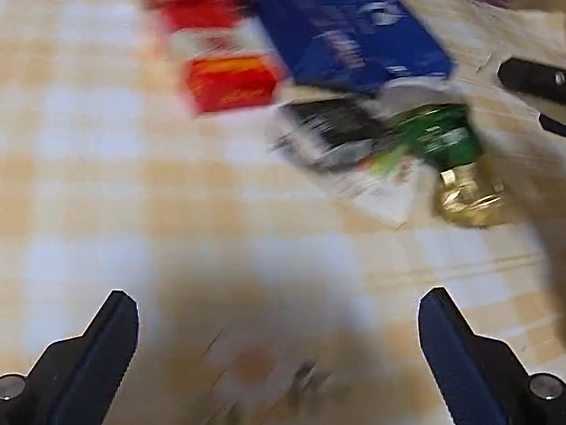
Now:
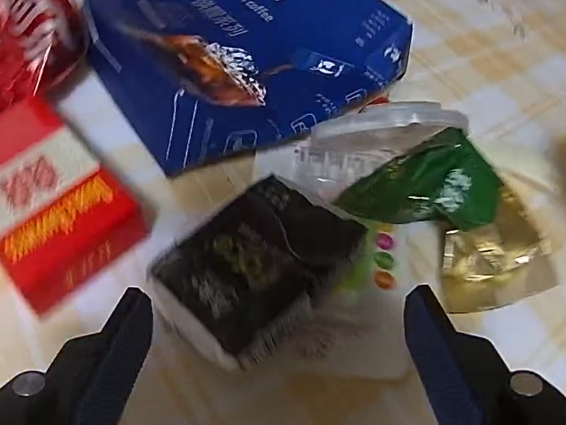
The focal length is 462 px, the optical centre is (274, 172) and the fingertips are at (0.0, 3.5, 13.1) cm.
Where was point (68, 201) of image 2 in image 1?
[238, 61]
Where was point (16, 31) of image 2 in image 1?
out of view
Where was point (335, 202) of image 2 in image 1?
[385, 122]
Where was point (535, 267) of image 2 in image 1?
[492, 213]
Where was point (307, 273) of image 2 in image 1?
[370, 134]
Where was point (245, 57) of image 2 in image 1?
[357, 44]
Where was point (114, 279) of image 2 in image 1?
[247, 115]
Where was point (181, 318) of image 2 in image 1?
[298, 133]
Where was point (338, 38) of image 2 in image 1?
[409, 58]
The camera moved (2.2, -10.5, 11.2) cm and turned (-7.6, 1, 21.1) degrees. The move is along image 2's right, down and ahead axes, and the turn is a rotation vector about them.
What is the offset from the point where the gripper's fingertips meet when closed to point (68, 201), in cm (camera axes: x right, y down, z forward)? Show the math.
In image 1: (238, 61)
Lens distortion: large, but it has little effect on this depth
With the camera's turn undone = (238, 61) rotated by (7.6, -1, -21.1) degrees = (178, 18)
Disparity in y = 18 - 201 = -183 px
Pixels from centre = 18 - 172 = -154 px
Depth = (focal length * move down - pixels from centre * move ahead) / disparity = (462 * (-10.5) - (-154) * 11.2) / (-183) = (-4851 - (-1724.8)) / (-183) = -3126.2 / (-183) = 17.1 cm
Right of the camera ≈ -8.2 cm
Down from the camera ≈ 1.1 cm
From the fingertips = (right, down, depth) - fingertips = (-8.2, 1.1, 17.1) - (0.0, 3.5, 13.1) = (-8.2, -2.4, 4.0) cm
Between the fingers? no
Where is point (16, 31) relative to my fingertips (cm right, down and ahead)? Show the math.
In image 1: out of view, so can't triangulate
Depth ≈ 21.1 cm
Right of the camera ≈ -13.8 cm
Down from the camera ≈ -7.6 cm
From the fingertips = (right, down, depth) - fingertips = (-13.8, -7.6, 21.1) - (0.0, 3.5, 13.1) = (-13.8, -11.1, 8.0) cm
Between the fingers? no
